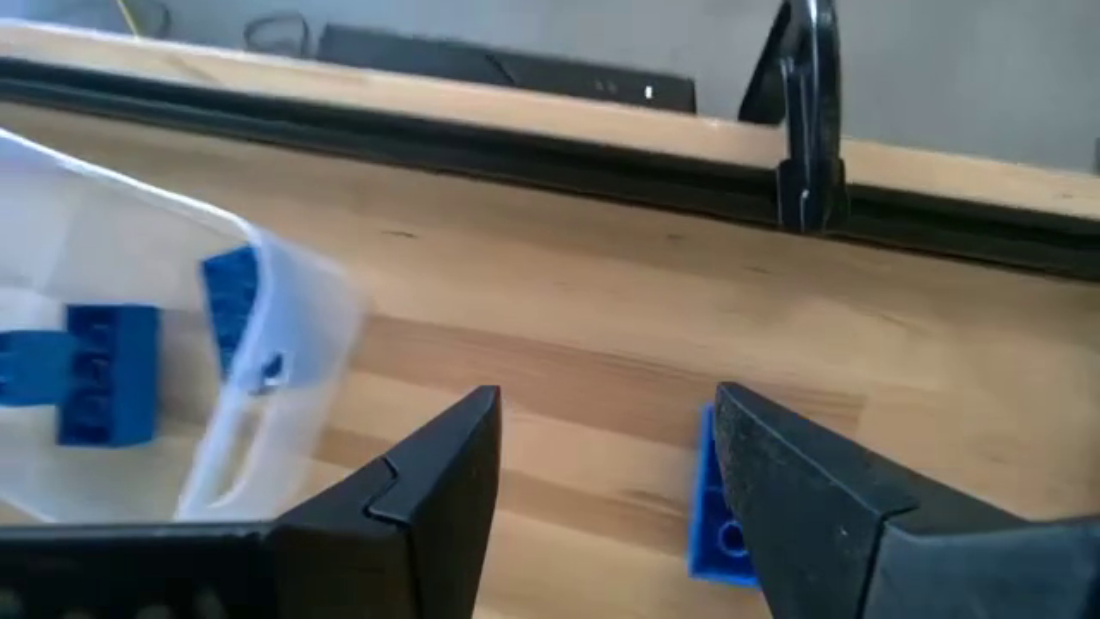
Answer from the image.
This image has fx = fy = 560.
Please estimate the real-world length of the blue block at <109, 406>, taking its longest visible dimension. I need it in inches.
Approximately 2.5 inches.
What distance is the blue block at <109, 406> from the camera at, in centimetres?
Approximately 24.6 centimetres.
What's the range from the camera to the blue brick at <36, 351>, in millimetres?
Approximately 239 millimetres.
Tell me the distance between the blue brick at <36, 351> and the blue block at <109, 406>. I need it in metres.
Approximately 0.037 metres.
